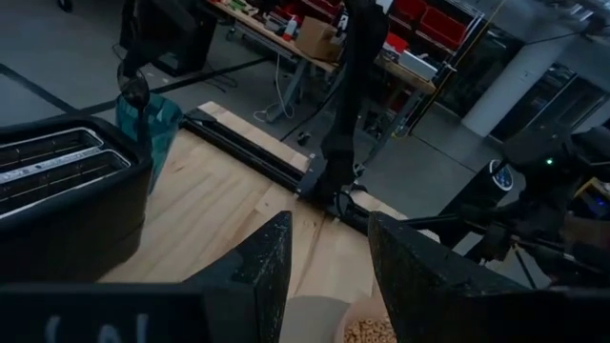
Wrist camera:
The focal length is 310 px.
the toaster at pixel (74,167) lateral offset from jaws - Left 252mm
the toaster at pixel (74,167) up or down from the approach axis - Down
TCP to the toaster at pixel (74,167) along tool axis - 202mm
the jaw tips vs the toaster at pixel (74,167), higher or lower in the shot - Lower
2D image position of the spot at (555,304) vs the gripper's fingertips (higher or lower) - Lower
